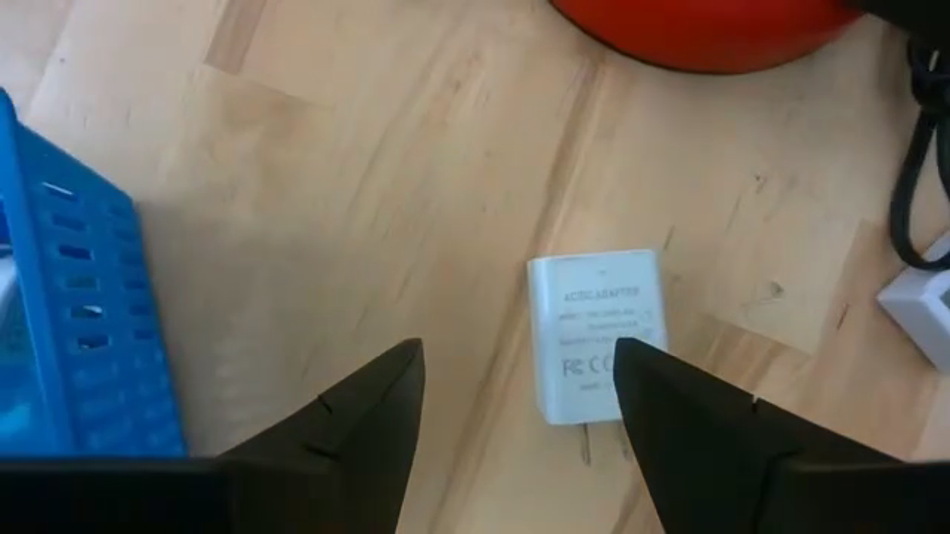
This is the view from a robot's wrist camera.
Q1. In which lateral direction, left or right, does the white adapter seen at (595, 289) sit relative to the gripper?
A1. right

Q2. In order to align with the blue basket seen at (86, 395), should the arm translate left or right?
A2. left

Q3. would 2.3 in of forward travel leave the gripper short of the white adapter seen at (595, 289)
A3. no

